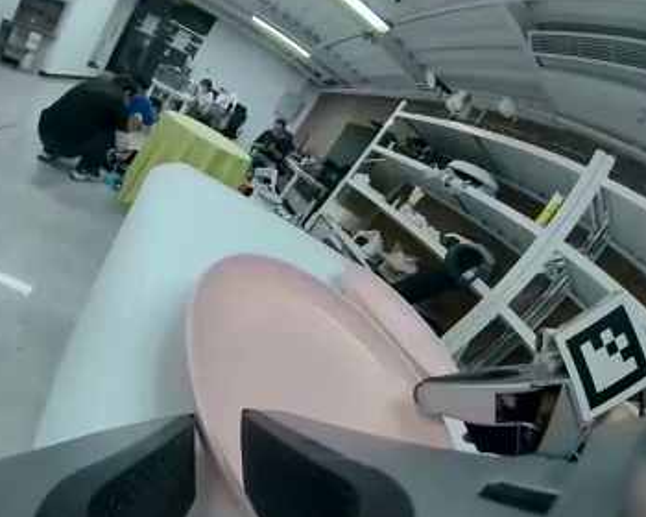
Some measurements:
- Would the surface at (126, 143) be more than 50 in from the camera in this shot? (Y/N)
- Y.
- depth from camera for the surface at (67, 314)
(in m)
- Around 0.76 m.
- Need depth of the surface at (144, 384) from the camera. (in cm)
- Around 11 cm.
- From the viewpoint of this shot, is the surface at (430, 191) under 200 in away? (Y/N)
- Y.
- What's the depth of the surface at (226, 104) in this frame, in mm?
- Around 4625 mm.
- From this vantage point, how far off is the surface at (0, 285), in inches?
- Around 23 in.
